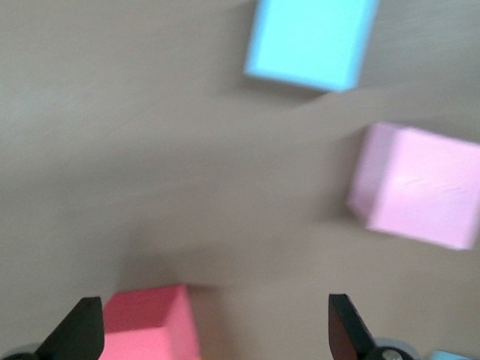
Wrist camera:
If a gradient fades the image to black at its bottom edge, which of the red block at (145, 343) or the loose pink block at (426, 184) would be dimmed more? the red block
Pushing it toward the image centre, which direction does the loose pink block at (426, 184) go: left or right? left
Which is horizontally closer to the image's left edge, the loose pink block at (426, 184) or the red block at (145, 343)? the red block
